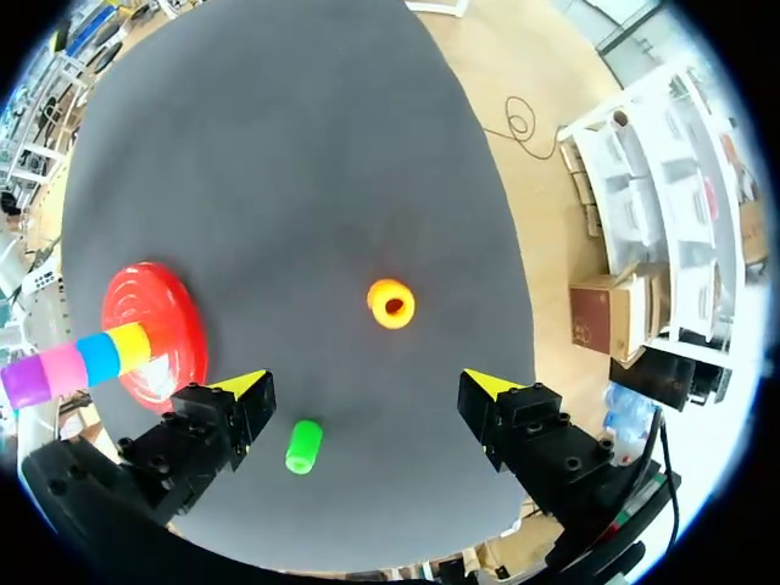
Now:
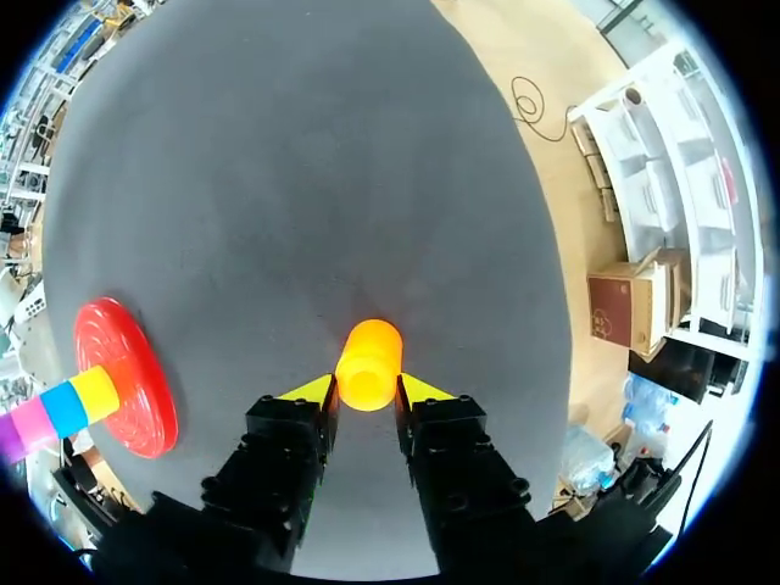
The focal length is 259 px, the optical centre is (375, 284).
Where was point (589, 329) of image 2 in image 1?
[570, 337]
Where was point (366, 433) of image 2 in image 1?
[374, 375]
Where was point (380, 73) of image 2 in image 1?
[397, 111]
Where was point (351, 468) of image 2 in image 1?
[359, 410]
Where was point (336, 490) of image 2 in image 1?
[344, 435]
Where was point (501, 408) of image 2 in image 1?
[477, 362]
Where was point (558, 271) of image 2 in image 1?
[518, 259]
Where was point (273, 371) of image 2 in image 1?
[307, 322]
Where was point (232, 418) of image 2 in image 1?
[262, 367]
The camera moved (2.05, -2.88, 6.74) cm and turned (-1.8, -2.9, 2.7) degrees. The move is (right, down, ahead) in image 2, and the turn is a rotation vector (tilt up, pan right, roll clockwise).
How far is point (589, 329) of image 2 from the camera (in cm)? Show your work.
Match in image 1: (570, 337)
Lens distortion: too large to triangulate
Depth ≈ 90.0 cm
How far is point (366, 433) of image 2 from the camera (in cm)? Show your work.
Match in image 1: (374, 375)
Lens distortion: too large to triangulate
Depth ≈ 15.9 cm
